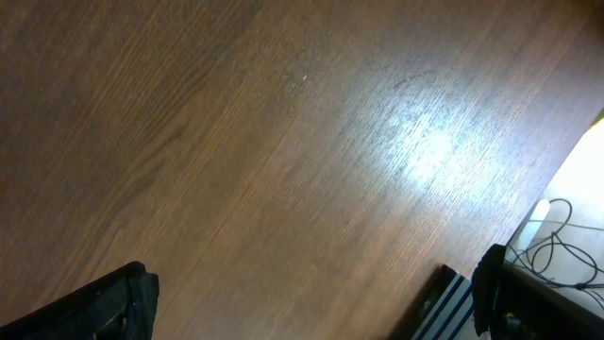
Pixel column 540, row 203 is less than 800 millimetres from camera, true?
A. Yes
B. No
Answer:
A.
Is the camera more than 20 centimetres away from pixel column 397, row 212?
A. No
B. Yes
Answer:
B.
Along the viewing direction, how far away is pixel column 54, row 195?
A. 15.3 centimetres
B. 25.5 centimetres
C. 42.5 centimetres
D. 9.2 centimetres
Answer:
B.
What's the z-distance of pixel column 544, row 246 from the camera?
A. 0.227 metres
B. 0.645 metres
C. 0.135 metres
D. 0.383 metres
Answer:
D.
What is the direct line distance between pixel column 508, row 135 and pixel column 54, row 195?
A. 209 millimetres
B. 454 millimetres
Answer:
B.
